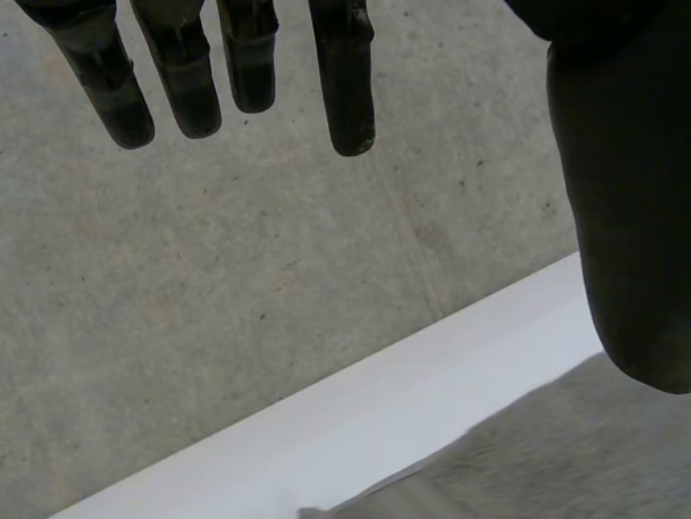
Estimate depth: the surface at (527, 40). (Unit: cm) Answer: 72.1 centimetres.
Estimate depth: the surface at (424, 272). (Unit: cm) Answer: 66.8 centimetres.
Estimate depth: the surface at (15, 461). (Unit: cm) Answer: 53.6 centimetres.
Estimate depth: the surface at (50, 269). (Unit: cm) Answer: 55.2 centimetres.
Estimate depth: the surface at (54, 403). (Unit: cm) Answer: 54.8 centimetres.
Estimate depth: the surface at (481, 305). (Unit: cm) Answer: 65.6 centimetres.
